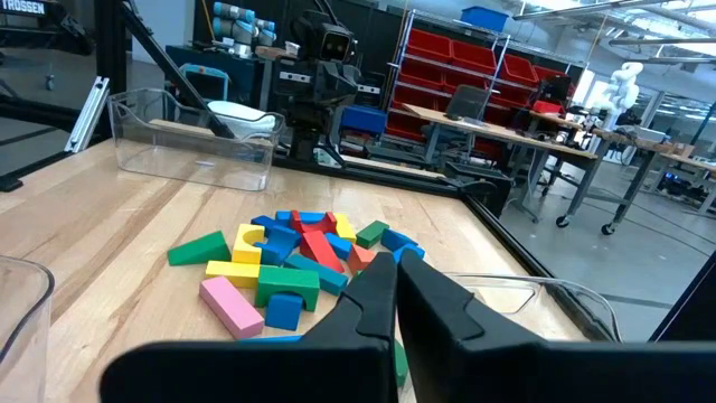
You're trying to reach the yellow block at (244, 253). Move left or right? Format: JSON

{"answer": "left"}

What's nearer the fingertips, the small blue block at (284, 306) or the green block at (205, 250)? Format: JSON

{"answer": "small blue block"}

Moving forward 20 inches along where it's aimed, does the hand stay short of the yellow block at (244, 253)? Format: JSON

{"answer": false}

